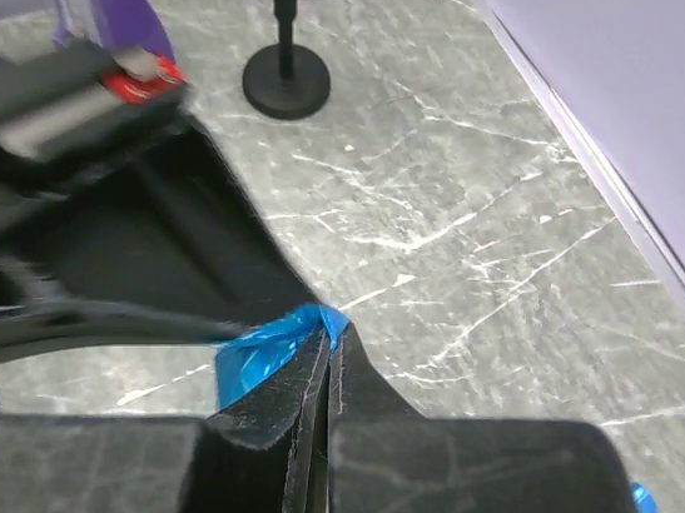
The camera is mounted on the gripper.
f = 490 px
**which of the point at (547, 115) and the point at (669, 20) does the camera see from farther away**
The point at (547, 115)

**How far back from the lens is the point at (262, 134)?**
Around 23.7 in

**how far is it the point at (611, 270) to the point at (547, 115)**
Around 8.8 in

